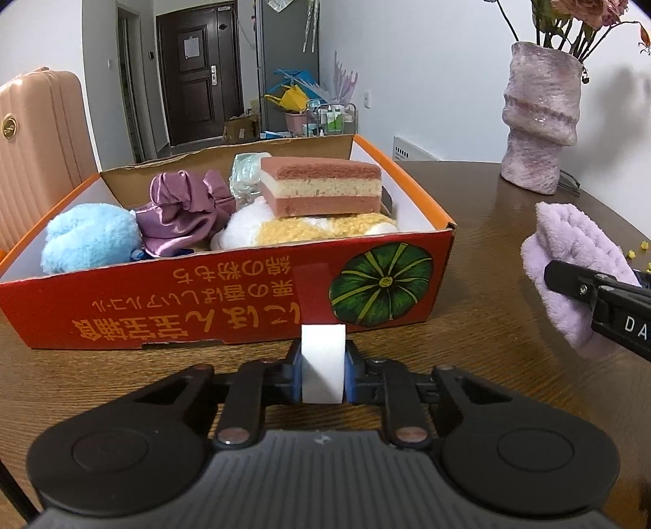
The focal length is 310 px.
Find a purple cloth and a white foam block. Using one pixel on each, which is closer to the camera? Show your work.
Purple cloth: at (188, 208), depth ≈ 19.3 cm
White foam block: at (322, 342), depth ≈ 13.2 cm
Comparison: 13.2 < 19.3
Closer to the camera: white foam block
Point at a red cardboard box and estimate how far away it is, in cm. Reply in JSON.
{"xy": [249, 294], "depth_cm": 15.1}
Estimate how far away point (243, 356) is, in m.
0.170
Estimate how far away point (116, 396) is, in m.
0.141
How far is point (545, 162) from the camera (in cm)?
35.6
